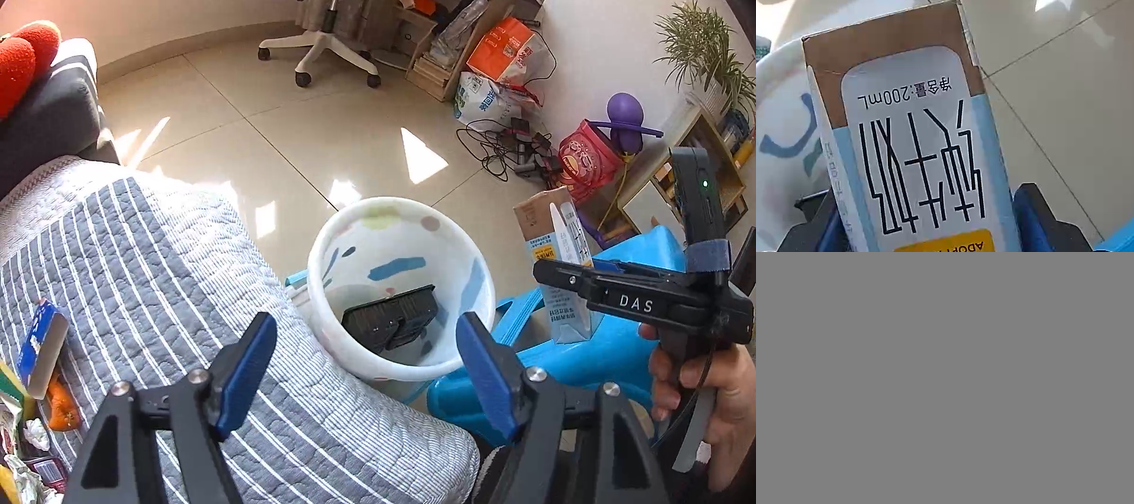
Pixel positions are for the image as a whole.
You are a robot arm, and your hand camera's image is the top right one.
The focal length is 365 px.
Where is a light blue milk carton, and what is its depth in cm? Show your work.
Pixel: (926, 197)
Edge pixels: (845, 224), (1008, 185)
Span in pixels = sqrt((1008 - 845)**2 + (224 - 185)**2) = 168 px
Real span ~ 4.5 cm
Distance from the camera = focal length * real span / span in pixels = 365 * 4.5 / 168 = 9.8 cm
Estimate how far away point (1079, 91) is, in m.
0.55
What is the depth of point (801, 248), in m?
0.08
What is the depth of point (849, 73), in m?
0.10
